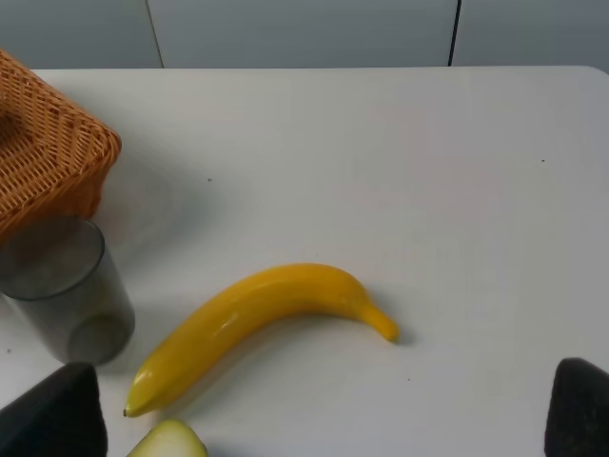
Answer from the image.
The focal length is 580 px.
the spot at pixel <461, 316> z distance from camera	446 mm
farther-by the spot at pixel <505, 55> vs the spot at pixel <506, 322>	334 mm
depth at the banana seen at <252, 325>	421 mm
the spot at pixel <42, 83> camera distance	543 mm
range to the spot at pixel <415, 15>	745 mm
